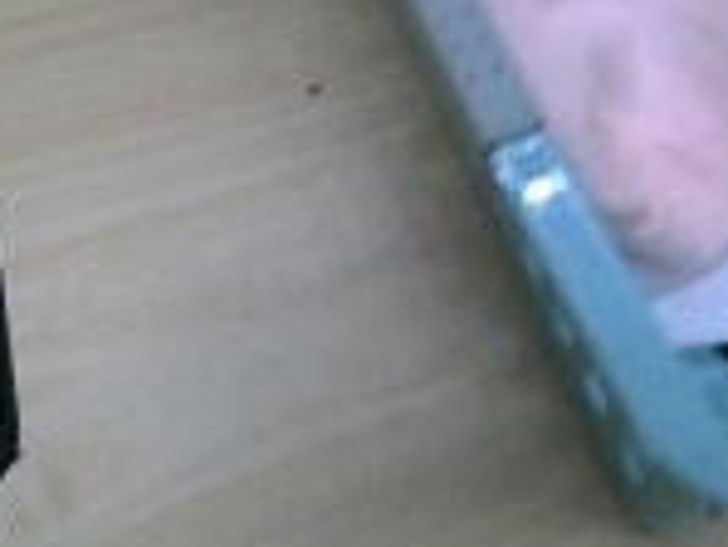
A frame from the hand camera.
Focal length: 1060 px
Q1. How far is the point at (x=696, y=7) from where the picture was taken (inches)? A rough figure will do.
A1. 9 in

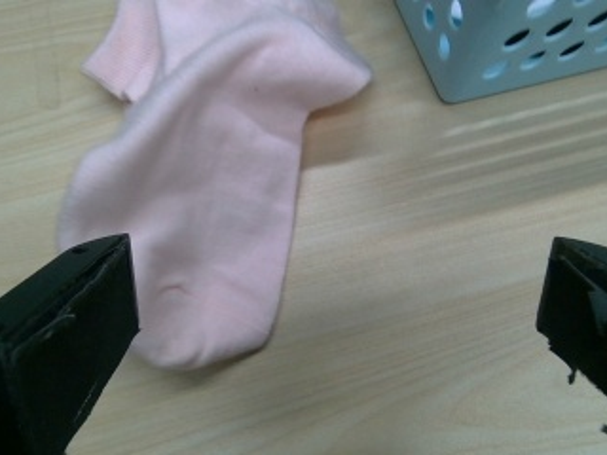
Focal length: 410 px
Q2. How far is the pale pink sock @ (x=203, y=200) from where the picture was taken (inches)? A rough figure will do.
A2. 6 in

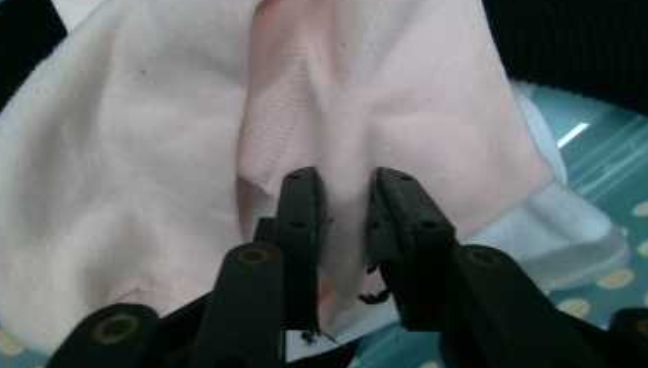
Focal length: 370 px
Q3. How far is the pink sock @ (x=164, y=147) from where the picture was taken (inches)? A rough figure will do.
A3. 4 in

